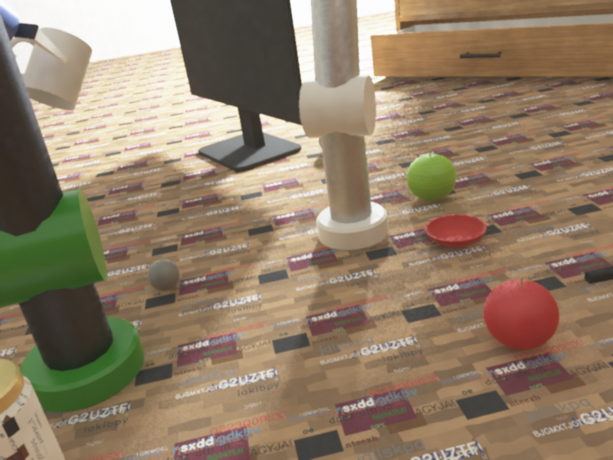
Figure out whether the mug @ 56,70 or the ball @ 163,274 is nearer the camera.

ball

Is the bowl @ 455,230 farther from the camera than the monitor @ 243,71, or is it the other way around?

monitor

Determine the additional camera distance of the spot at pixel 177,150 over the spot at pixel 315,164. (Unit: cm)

22.3

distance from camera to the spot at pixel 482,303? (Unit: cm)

65.6

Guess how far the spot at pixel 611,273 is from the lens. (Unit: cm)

65.7

